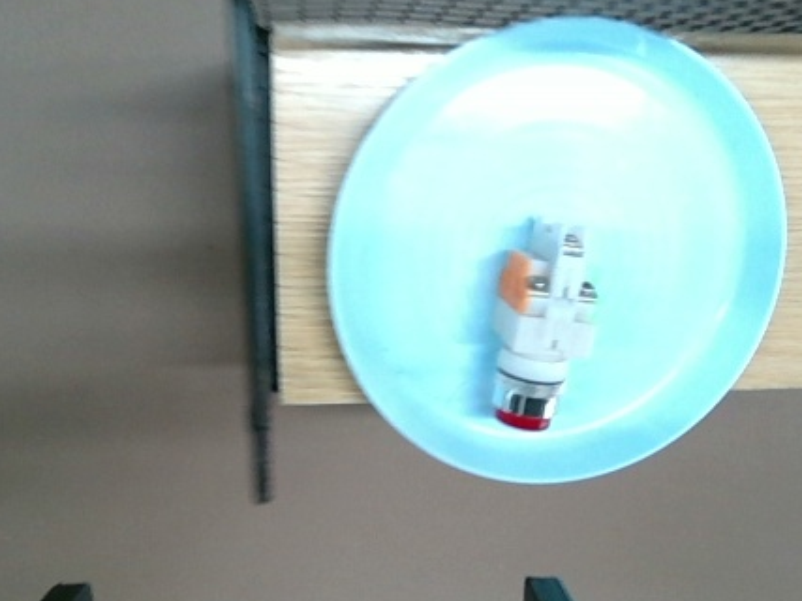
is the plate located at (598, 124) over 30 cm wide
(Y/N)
N
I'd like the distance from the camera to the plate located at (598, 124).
11.3 in
